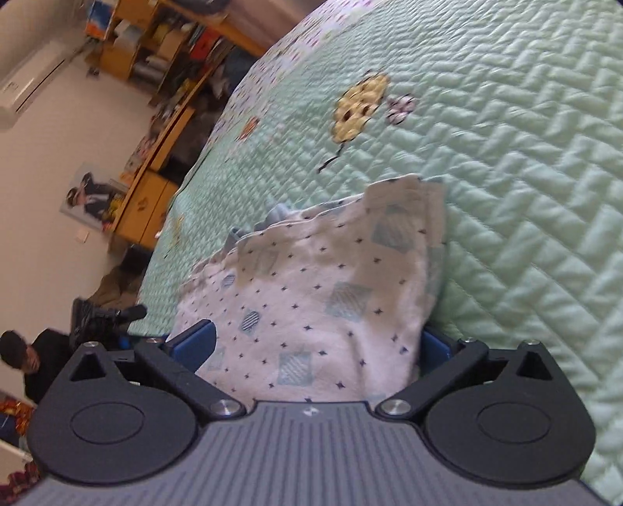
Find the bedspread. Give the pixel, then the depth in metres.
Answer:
[506, 156], 0.124 metres

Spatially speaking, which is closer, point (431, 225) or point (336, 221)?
point (431, 225)

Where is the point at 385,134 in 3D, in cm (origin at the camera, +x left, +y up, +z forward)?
(-5.9, 9.5, 21.3)

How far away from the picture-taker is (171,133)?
5.327 ft

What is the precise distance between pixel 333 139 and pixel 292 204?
0.077 m

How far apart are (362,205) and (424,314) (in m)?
0.072

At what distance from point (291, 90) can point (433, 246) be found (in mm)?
492

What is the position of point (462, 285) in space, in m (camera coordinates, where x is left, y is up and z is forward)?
(-0.070, -0.015, 0.122)

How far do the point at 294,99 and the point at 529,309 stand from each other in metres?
0.465

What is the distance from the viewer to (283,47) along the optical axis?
936 mm

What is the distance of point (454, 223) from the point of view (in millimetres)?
136

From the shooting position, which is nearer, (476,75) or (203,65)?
(476,75)

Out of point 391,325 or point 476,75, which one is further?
point 476,75

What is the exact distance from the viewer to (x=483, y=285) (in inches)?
4.48

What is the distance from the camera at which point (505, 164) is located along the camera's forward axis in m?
0.124

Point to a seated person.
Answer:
[27, 362]

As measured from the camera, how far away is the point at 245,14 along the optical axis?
1528 millimetres

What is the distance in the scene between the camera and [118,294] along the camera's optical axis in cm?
136.6

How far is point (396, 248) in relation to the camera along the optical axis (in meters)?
0.139
